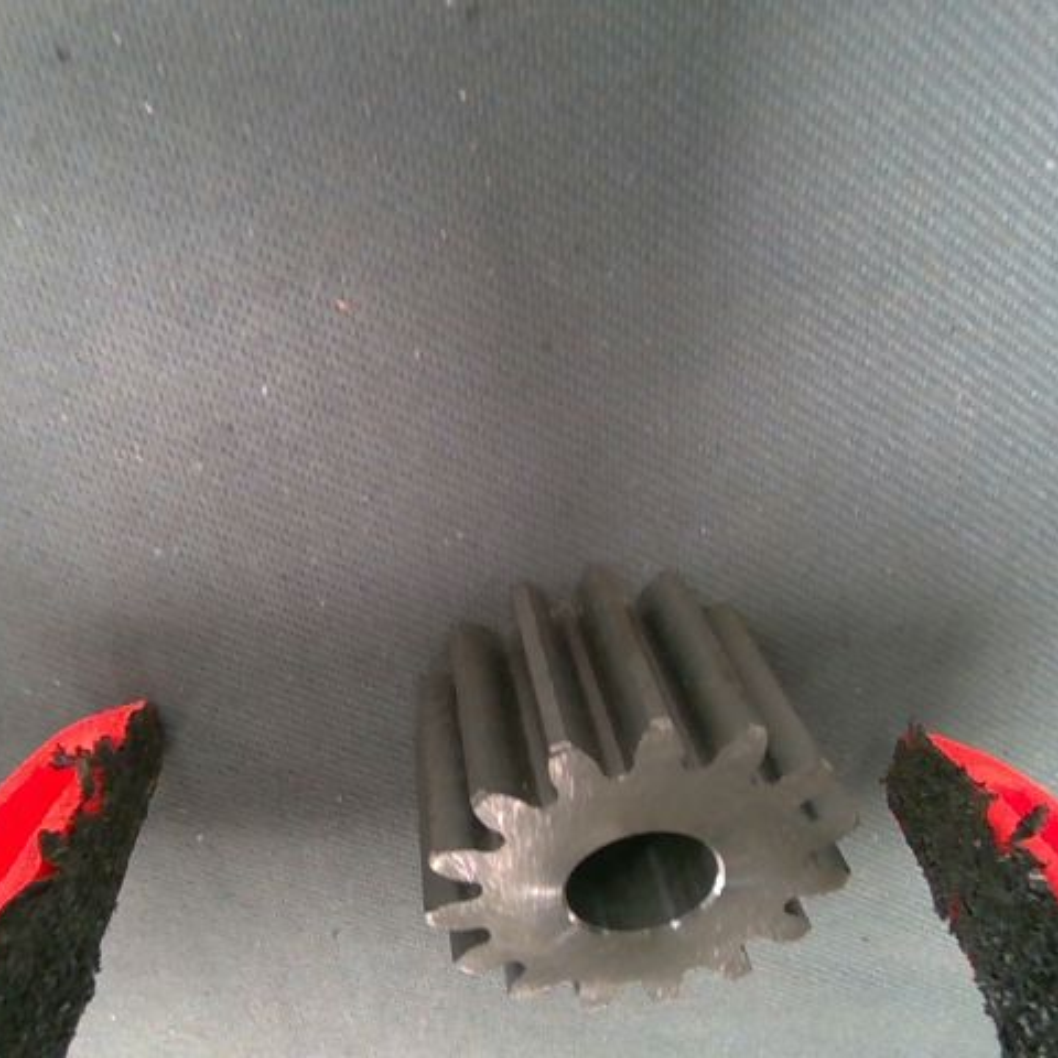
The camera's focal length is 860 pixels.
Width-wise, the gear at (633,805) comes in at 4.0 centimeters.
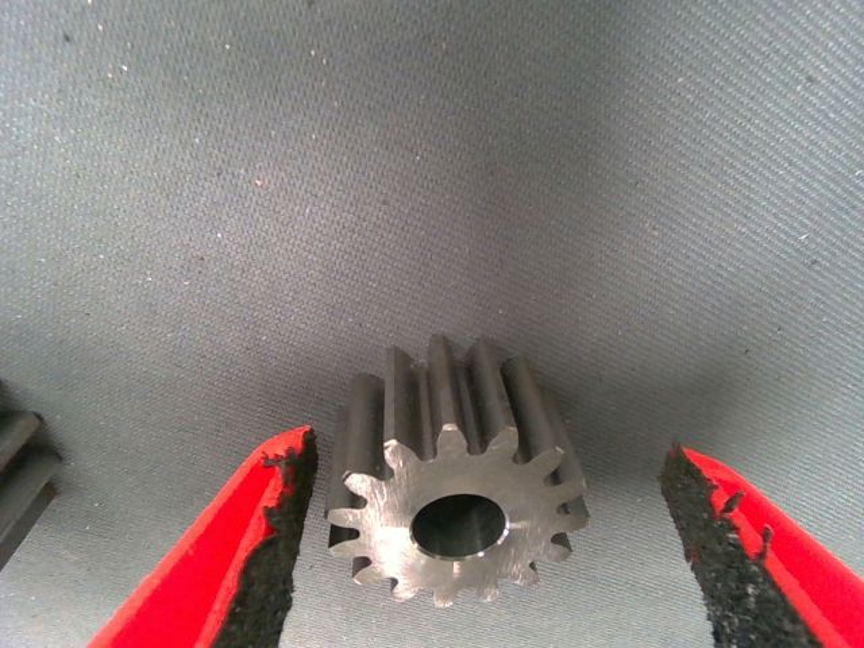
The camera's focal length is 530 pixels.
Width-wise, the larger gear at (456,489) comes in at 3.8 centimeters.
